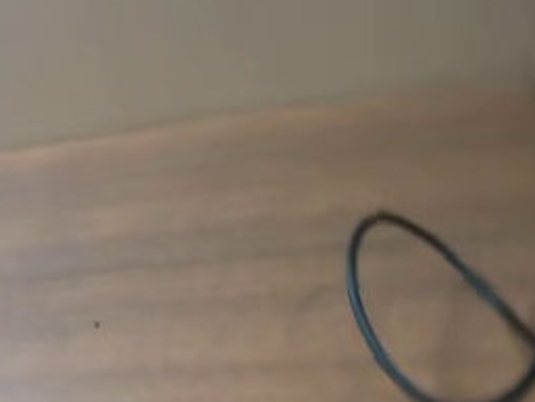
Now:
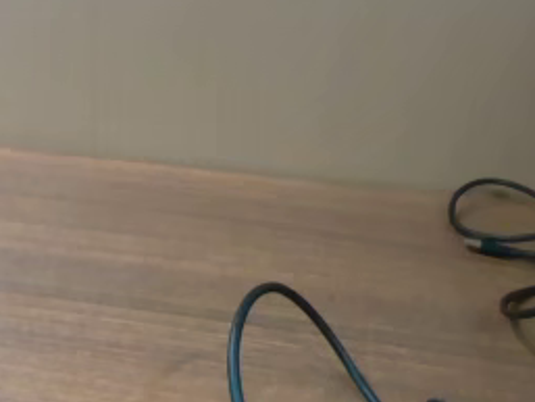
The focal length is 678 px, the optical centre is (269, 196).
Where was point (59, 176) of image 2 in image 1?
[163, 149]
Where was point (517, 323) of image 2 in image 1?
out of view
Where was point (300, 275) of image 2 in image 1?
[404, 192]
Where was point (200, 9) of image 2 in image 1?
out of view
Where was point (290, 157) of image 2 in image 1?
[371, 75]
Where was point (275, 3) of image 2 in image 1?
out of view
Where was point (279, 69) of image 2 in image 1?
out of view
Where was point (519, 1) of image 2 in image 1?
out of view
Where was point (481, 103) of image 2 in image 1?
out of view
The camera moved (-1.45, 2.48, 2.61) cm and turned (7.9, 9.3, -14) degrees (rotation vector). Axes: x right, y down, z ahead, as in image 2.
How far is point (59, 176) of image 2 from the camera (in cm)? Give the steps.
Match in image 1: (163, 149)
Lens distortion: small
Without the rotation = (163, 149) rotated by (-7.9, -9.3, 14) degrees = (51, 203)
Shift in y = 203 - 176 = 27 px
Pixels from centre = 203 - 196 = 7 px
Depth = (focal length · move down - pixels from centre · move ahead) / shift = (678 · 2.48 - 7 · 2.61) / 27 = (1681.44 - 18.27) / 27 = 1663.17 / 27 = 61.6 cm
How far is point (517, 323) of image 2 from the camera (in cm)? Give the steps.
Match in image 1: out of view, so can't triangulate
Estimated depth ≈ 44.5 cm
